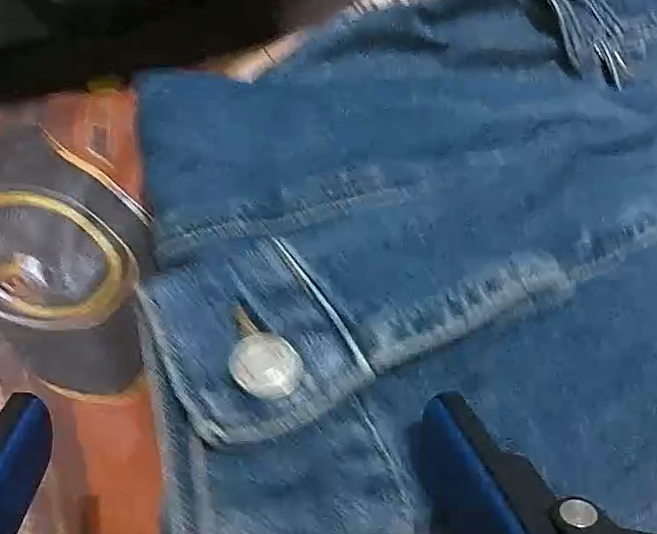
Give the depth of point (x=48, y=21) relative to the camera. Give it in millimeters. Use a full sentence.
From the viewpoint of this photo, point (x=48, y=21) is 229 mm away.
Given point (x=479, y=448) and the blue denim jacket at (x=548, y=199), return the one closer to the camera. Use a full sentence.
From the camera's viewpoint, the closer of point (x=479, y=448) and the blue denim jacket at (x=548, y=199) is point (x=479, y=448).
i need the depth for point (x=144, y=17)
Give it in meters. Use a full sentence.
The depth of point (x=144, y=17) is 0.250 m.
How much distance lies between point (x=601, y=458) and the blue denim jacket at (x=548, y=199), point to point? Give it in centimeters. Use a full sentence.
The vector from point (x=601, y=458) to the blue denim jacket at (x=548, y=199) has a length of 9.3 cm.
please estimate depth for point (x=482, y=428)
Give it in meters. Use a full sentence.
Relative to the camera, point (x=482, y=428) sits at a depth of 0.100 m.
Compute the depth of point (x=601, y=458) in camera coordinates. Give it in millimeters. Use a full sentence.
Relative to the camera, point (x=601, y=458) sits at a depth of 131 mm.
